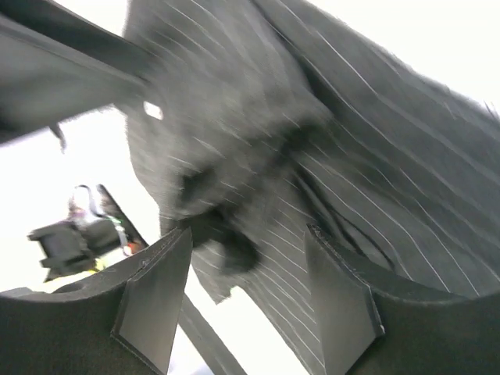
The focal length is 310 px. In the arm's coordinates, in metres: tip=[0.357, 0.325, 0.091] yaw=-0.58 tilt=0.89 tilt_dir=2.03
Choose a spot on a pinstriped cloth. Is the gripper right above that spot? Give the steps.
Pinstriped cloth: at (271, 93)
Spot straight below the gripper: (324, 190)
Error right in the image ≈ -0.027 m
Error up in the image ≈ 0.056 m
Image right, in the arm's axes = (cos(yaw), sin(yaw)) = (cos(-0.58), sin(-0.58)) = (0.836, -0.548)
Image up, in the arm's axes = (-sin(yaw), cos(yaw)) = (0.548, 0.836)
Move = error right × image right + error up × image up = -0.027 × (0.836, -0.548) + 0.056 × (0.548, 0.836) = (0.008, 0.062) m
Goal = tip + move = (0.357, 0.325) + (0.008, 0.062) = (0.365, 0.387) m
Distance to move = √(0.008² + 0.062²) = 0.063 m
Lined up (within 0.02 m)? 0.063 ≥ 0.02, so no
